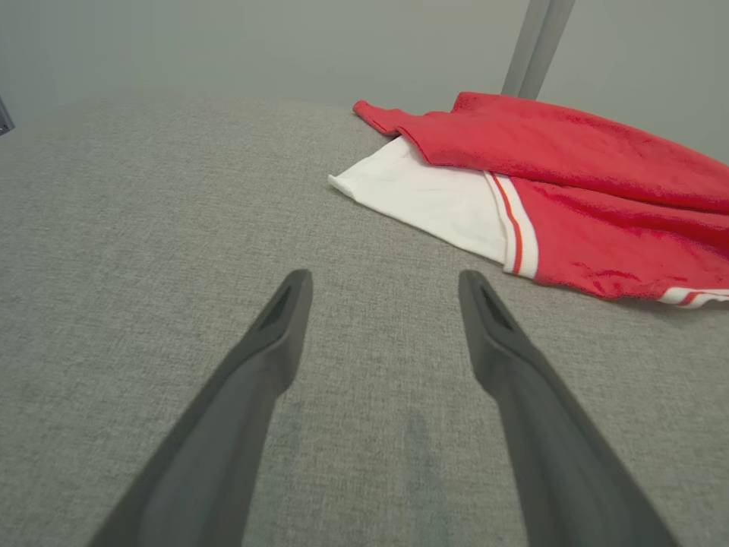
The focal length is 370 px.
| the surface at column 510, row 71 behind the surface at column 534, row 104 (depth) | 28 cm |
| depth to the surface at column 623, row 40 | 56 cm |
| measured depth of the surface at column 55, row 268 | 18 cm |
